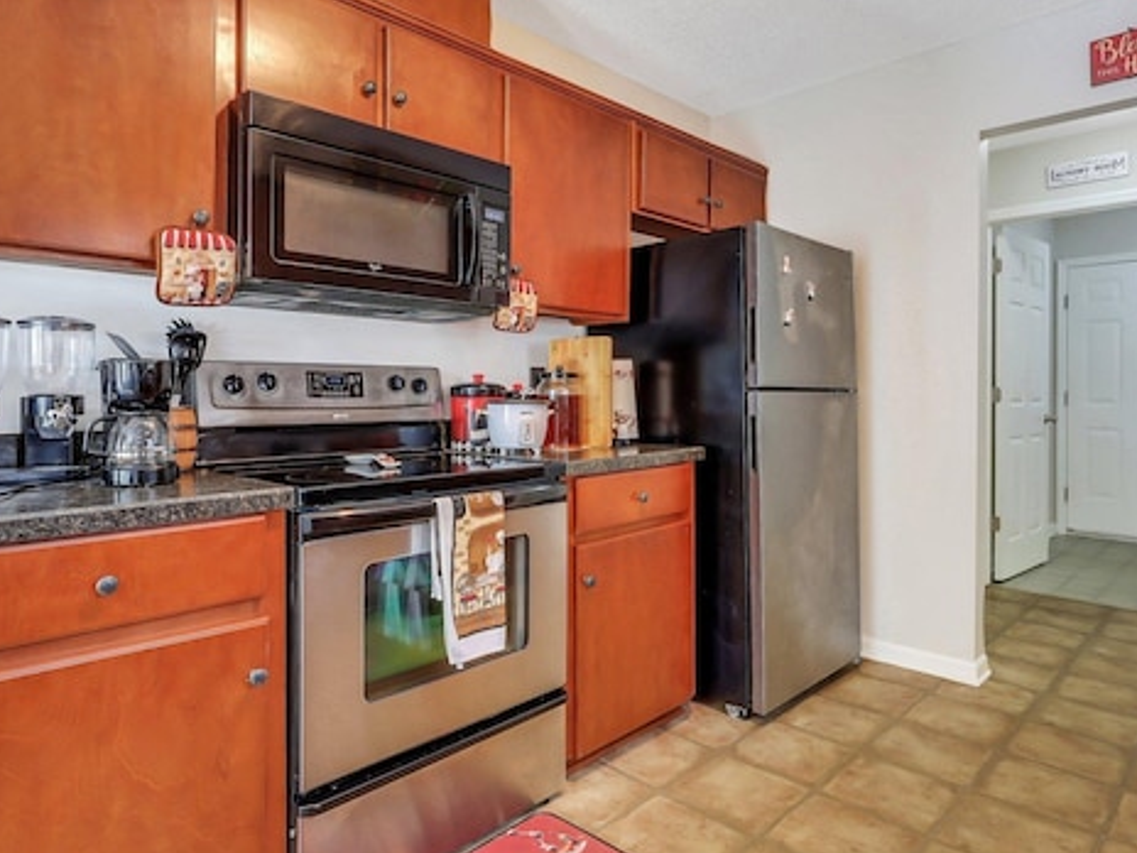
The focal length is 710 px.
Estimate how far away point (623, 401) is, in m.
2.672
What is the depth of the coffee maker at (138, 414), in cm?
152.7
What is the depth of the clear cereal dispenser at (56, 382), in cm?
160.9
